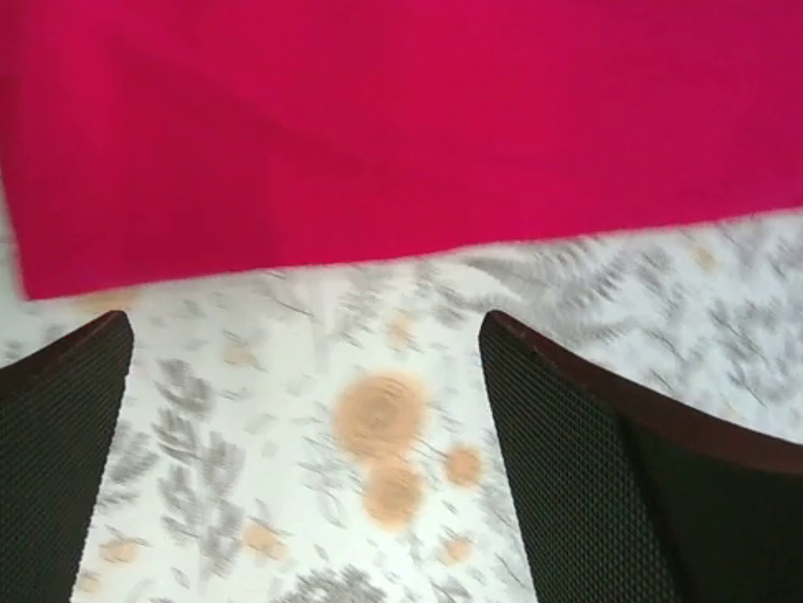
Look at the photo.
How far does the hand need to go straight ahead to be even with the floral cloth seen at <303, 479>, in metres?
~0.027 meters.
